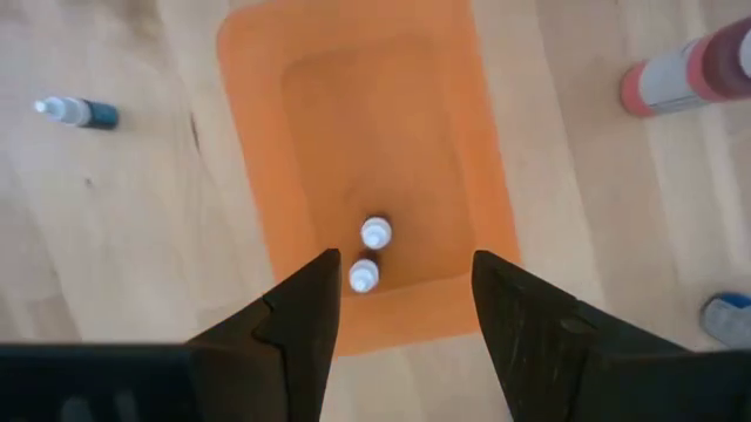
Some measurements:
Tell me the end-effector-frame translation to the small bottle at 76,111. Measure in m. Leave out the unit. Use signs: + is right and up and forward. [-0.196, 0.032, 0.143]
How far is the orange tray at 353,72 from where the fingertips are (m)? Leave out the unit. 0.179
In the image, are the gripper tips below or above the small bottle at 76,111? below
